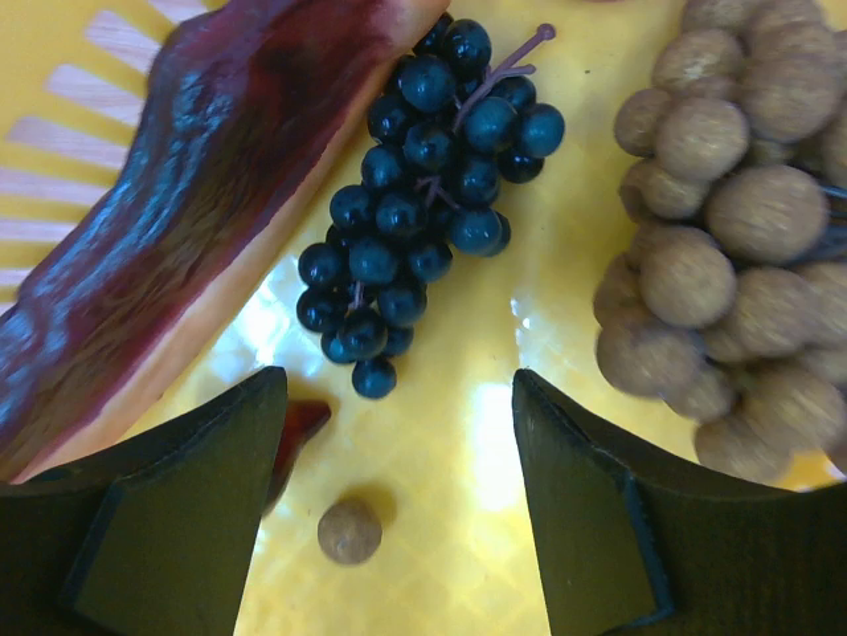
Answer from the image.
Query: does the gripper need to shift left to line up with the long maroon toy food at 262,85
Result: Yes
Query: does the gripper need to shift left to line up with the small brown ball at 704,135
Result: No
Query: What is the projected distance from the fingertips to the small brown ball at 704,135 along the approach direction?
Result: 0.039 m
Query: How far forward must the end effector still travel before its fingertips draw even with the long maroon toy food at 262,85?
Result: 0.052 m
